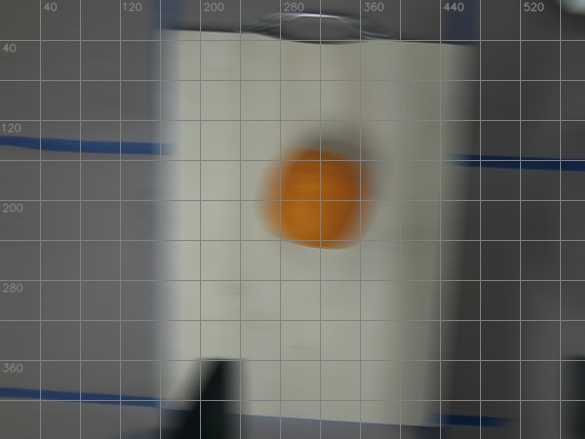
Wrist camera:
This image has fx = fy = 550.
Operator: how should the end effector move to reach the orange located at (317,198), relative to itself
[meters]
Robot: Move 0.041 m left, 0.015 m up and 0.231 m forward.
